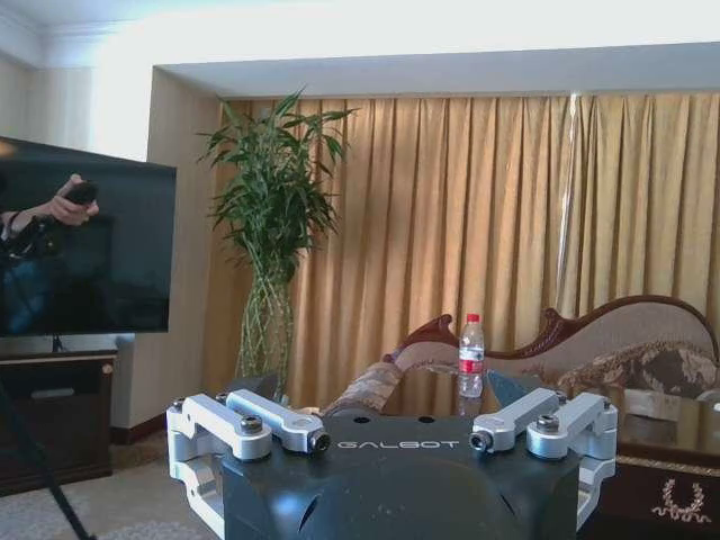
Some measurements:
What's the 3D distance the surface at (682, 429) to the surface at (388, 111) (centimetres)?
272.4 cm
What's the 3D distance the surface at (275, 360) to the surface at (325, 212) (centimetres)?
95.5 cm
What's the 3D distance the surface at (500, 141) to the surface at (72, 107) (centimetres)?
278.0 cm
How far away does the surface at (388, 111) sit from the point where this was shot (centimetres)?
316.6 cm
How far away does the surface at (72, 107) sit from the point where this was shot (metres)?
2.758 m
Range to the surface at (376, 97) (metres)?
3.184 m
